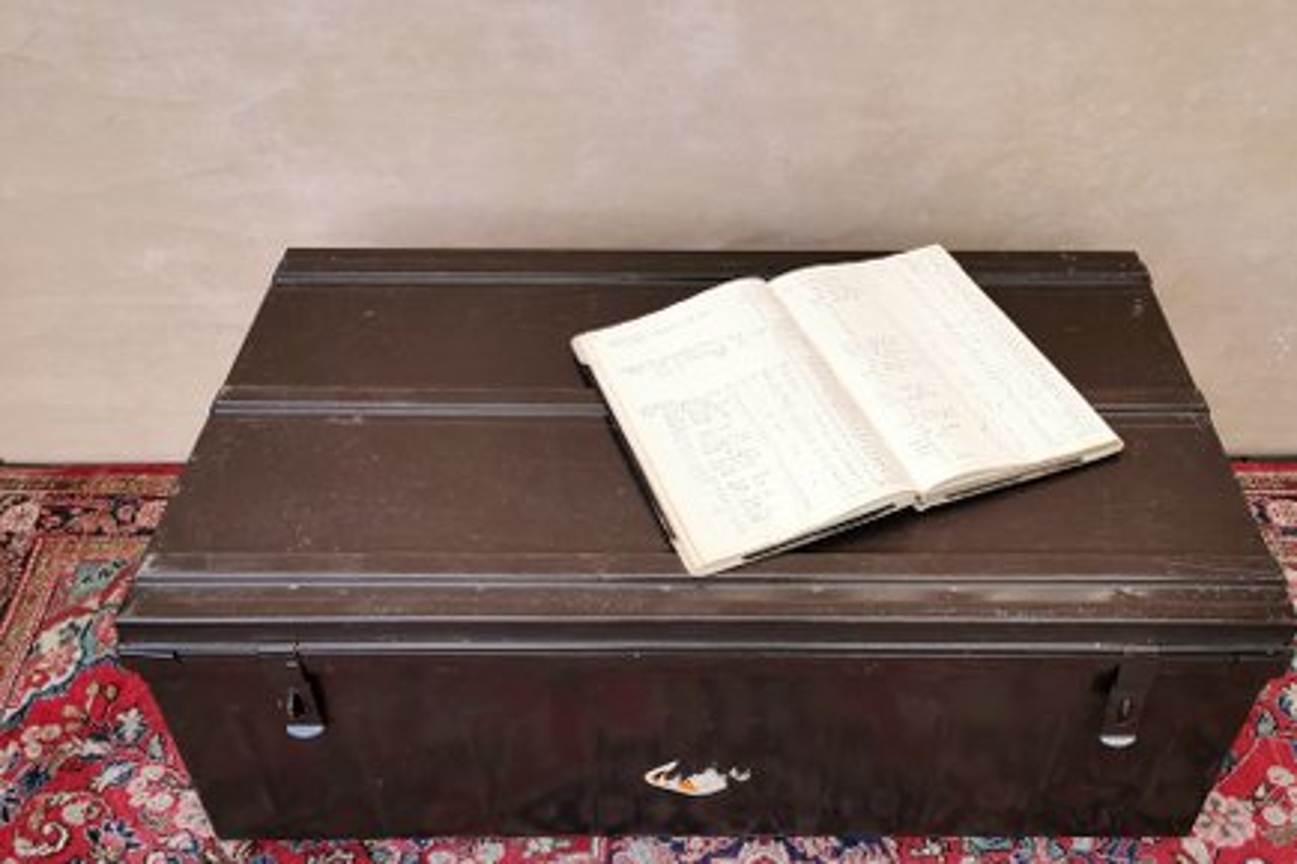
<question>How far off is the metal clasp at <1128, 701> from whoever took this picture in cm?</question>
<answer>131 centimeters</answer>
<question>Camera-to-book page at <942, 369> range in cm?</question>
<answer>142 centimeters</answer>
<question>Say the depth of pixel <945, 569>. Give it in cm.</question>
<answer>130 centimeters</answer>
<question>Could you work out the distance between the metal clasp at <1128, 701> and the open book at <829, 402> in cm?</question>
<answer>32 centimeters</answer>
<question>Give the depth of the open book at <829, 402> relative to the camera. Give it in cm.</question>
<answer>136 centimeters</answer>
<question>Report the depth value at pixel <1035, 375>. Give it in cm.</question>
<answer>142 centimeters</answer>
